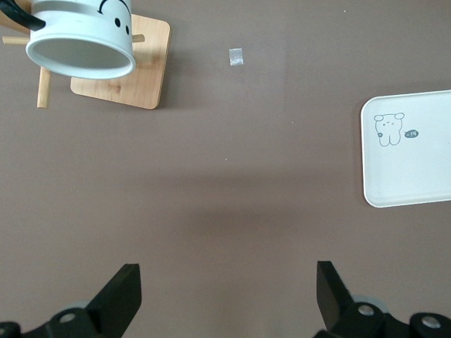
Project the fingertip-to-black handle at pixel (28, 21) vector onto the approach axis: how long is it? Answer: about 9 cm
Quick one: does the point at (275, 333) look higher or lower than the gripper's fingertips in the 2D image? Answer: lower
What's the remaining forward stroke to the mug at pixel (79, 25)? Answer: about 11 cm
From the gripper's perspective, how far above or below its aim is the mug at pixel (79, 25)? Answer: 17 cm up
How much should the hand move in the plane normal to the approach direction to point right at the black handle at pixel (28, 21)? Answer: 17 cm to the left; 17 cm up
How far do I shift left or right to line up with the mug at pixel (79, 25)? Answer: 14 cm to the left
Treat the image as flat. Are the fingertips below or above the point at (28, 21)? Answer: below
